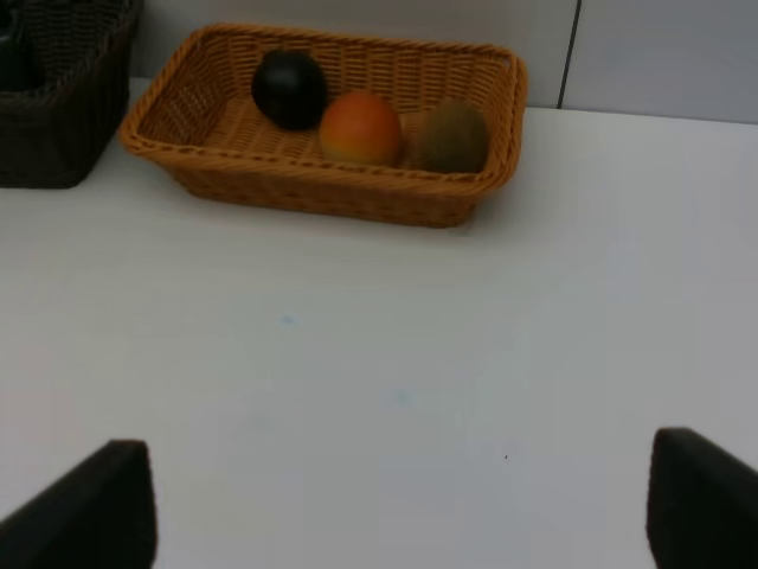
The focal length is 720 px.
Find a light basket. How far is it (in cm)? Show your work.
Pixel: (332, 190)
Endpoints: (130, 108), (521, 141)
Size in pixels = √((521 − 130)² + (141 − 108)²) = 392 px
True size ≈ 29.8 cm
Distance from the camera = focal length × true size / size in pixels = 720 × 29.8 / 392 = 54.7 cm
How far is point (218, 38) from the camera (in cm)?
65.6
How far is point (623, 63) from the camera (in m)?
0.624
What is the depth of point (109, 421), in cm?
43.7
